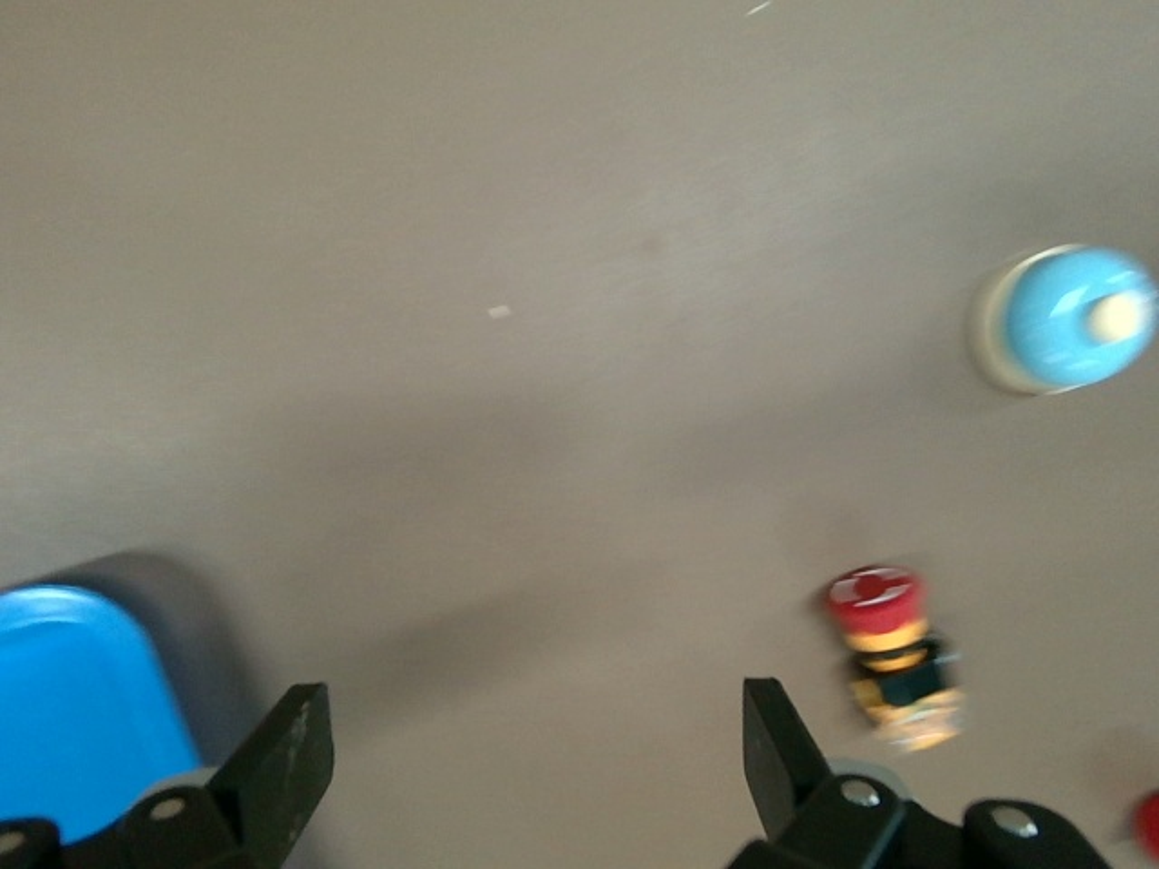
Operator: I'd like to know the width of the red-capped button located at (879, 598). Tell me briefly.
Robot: Just about 40 mm.
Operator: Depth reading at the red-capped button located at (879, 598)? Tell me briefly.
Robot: Approximately 303 mm.
